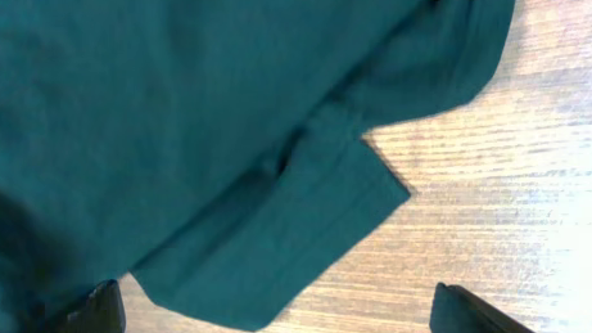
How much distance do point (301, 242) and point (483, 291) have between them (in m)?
0.110

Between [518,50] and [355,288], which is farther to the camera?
[355,288]

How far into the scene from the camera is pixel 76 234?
325mm

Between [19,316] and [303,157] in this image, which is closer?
[303,157]

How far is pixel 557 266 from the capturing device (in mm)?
226

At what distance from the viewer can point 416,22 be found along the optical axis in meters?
0.203

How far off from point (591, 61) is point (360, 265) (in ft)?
0.533

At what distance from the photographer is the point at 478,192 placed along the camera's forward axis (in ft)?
0.737

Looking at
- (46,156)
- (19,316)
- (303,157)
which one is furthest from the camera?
(19,316)

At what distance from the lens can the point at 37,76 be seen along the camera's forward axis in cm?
28.5

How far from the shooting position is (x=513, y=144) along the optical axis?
0.211 metres

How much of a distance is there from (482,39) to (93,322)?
7.73 inches

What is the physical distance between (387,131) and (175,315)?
0.222m

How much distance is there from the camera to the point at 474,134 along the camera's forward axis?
0.215m

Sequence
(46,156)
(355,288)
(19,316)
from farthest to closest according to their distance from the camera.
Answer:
(19,316)
(46,156)
(355,288)

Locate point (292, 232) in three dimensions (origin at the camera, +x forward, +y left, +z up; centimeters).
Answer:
(26.5, 0.3, -4.1)

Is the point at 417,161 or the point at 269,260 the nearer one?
the point at 417,161

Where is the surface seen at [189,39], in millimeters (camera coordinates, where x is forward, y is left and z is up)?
(241, 63, 75)

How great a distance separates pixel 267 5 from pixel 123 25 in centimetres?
9.6

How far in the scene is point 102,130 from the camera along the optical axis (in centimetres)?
28.4

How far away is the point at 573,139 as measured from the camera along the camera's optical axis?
20.2 centimetres

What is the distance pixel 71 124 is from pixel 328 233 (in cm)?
19.6

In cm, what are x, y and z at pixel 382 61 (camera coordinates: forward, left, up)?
(21.5, -4.4, 5.5)
